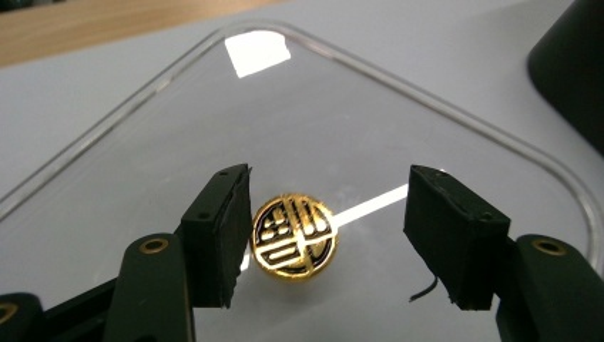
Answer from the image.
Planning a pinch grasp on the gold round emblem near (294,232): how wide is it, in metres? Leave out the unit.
0.030
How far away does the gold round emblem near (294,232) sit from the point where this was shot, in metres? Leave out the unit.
0.110
